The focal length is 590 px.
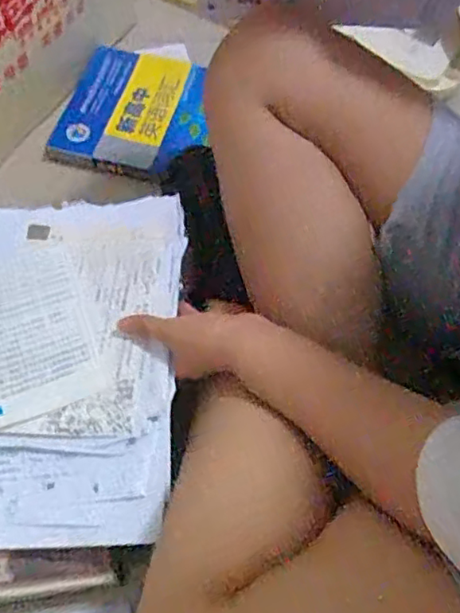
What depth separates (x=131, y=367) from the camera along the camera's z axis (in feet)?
1.54

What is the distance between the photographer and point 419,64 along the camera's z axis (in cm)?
75.5

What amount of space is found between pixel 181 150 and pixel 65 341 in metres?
0.29

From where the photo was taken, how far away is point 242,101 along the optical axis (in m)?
0.51

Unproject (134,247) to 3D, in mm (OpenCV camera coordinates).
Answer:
(-85, -53, 525)

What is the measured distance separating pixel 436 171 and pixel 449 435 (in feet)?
0.73

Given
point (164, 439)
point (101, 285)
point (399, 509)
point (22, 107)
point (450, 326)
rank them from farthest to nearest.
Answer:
1. point (22, 107)
2. point (101, 285)
3. point (164, 439)
4. point (450, 326)
5. point (399, 509)

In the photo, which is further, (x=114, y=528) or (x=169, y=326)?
(x=169, y=326)

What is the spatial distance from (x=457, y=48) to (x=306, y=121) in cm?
39.4

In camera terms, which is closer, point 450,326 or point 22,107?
point 450,326

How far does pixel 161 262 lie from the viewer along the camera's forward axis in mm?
514

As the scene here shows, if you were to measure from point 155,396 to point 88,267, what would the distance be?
5.48 inches

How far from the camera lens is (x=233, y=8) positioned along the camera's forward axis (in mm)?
498

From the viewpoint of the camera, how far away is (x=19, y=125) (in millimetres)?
667

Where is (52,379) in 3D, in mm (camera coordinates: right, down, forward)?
(-140, 57, 474)

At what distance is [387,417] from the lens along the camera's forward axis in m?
0.38

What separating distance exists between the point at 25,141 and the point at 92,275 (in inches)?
10.57

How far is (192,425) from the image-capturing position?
1.459ft

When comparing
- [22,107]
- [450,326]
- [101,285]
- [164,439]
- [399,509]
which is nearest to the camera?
[399,509]

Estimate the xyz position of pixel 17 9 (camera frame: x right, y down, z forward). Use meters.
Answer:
(-0.210, -0.295, 0.579)

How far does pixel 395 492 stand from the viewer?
34.1cm

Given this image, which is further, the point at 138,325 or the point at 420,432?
the point at 138,325

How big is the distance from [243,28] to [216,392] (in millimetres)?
311
